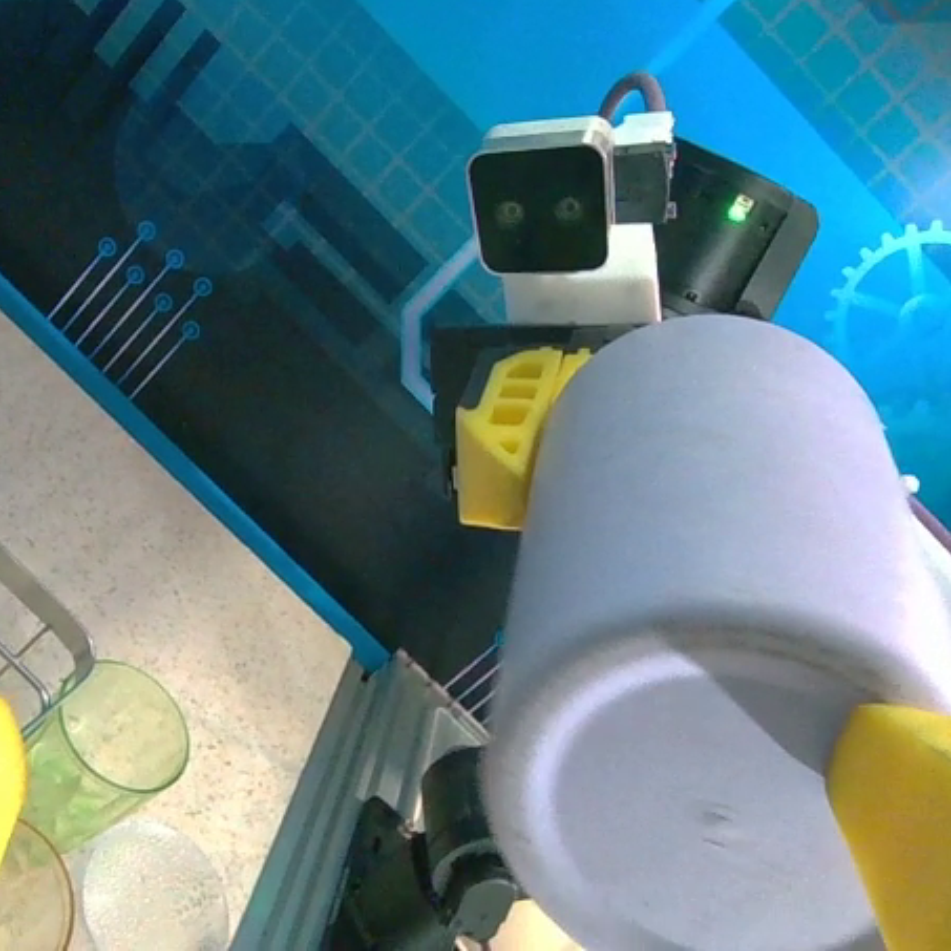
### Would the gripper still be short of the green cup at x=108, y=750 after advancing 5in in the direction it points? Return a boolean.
true

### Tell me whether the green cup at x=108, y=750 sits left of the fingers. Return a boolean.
true

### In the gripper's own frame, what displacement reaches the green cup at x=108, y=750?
left 6.2in, down 9.8in and forward 8.8in

